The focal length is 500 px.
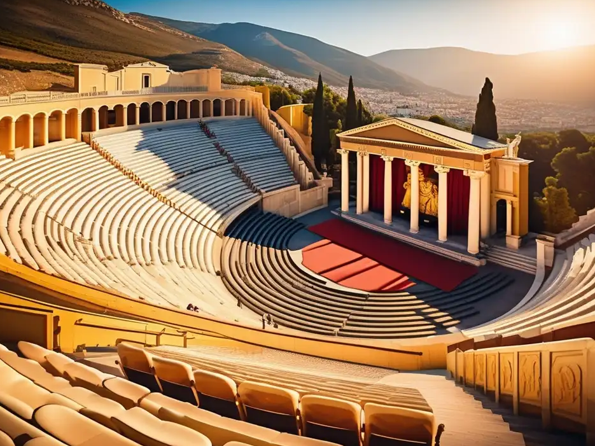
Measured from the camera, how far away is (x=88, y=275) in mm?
14295

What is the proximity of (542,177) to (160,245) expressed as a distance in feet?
95.7

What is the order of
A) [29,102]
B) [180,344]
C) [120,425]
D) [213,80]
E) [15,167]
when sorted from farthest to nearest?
[213,80], [29,102], [15,167], [180,344], [120,425]

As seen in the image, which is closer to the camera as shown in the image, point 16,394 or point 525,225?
point 16,394

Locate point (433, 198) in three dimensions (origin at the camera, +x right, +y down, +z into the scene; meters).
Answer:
(7.57, -1.38, 27.89)

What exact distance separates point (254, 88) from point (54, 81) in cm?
1782

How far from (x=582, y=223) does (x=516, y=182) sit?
3428mm

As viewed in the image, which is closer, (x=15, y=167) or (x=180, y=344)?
(x=180, y=344)

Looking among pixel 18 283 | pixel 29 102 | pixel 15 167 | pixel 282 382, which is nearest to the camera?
pixel 282 382

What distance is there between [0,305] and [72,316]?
0.98m

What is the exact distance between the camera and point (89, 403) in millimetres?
4300

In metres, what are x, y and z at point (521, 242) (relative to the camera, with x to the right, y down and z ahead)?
(10.68, 0.94, 23.83)

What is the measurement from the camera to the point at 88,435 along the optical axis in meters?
3.39

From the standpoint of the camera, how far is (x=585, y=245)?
19769 mm

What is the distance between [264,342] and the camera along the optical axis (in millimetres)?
11695

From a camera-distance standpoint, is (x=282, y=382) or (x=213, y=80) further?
(x=213, y=80)

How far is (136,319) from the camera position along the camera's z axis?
9.04 m

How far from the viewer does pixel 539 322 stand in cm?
1211

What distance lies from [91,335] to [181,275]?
11.7m

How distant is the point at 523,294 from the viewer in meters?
20.2

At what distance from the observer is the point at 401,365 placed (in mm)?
11536

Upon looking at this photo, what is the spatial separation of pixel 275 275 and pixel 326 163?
19.2 metres

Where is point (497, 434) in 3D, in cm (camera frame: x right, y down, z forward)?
(201, 213, 503)
